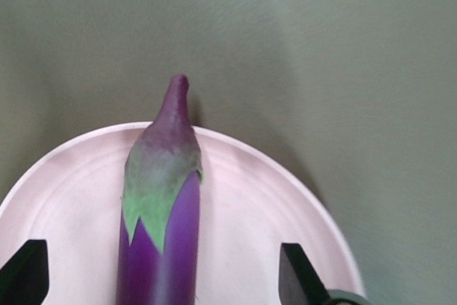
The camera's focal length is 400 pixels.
**In this gripper-camera shot, is the pink plate at 65,202 positioned within 3.8 centimetres of the fingertips, measured point to point?**
No

**With the wrist camera held in place, toward which side should the purple eggplant be moved to centre it horizontally in the image?**
Right

